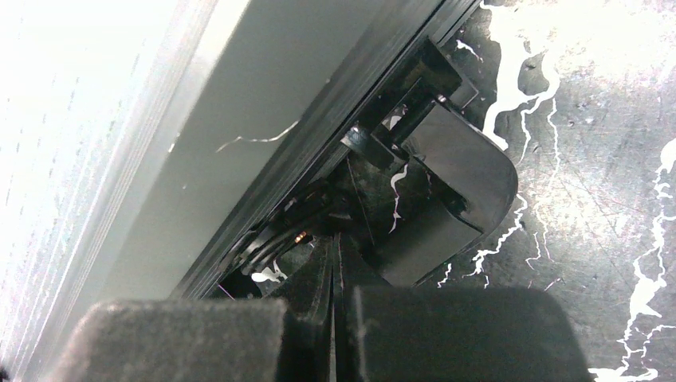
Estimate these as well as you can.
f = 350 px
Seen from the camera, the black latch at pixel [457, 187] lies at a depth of 11 cm.
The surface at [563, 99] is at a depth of 12 cm.
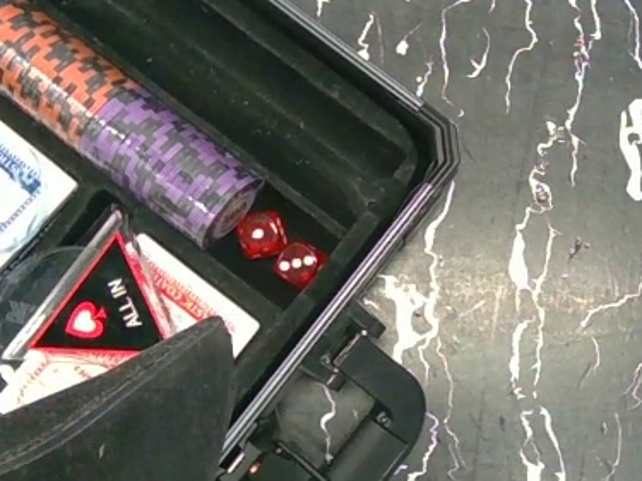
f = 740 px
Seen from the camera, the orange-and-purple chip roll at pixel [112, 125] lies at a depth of 32 cm.
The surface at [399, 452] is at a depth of 32 cm.
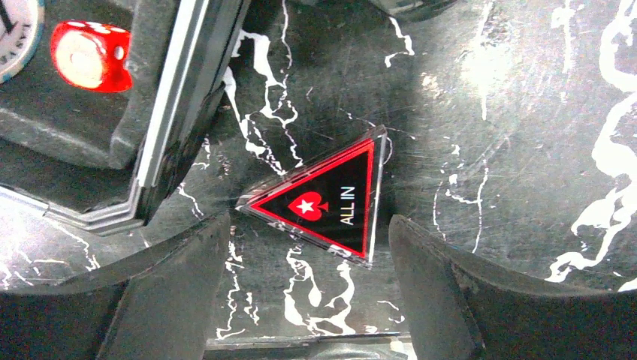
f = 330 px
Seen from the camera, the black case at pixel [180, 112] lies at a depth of 8 cm.
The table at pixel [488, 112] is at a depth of 12 cm.
